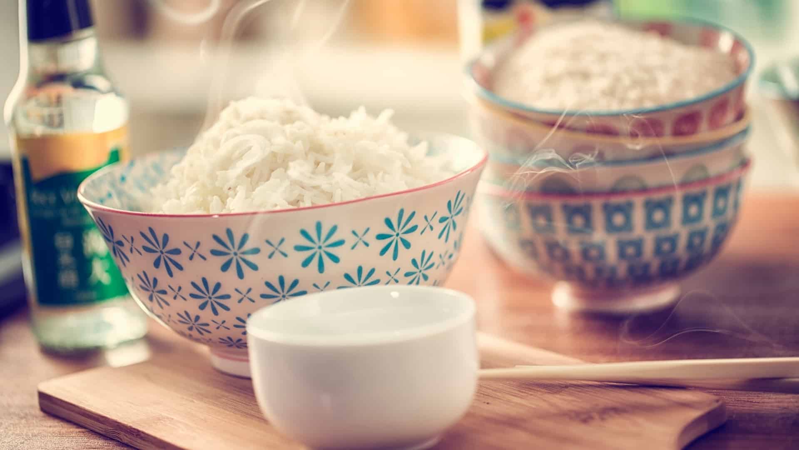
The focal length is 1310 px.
In reality, the small white ceramic bowl @ (365, 366) is 0.076 meters wide.
From the image, the width of the stacked bowl @ (613, 182) is estimated at 0.140 meters.
The camera sees the small white ceramic bowl @ (365, 366) at a depth of 0.434 meters.
From the camera's viewpoint, the farther of the blue floral patterned bowl @ (273, 246) and the stacked bowl @ (613, 182) is the stacked bowl.
The distance from the camera to the wooden cutting board @ (489, 421) comes out to 0.489 meters.
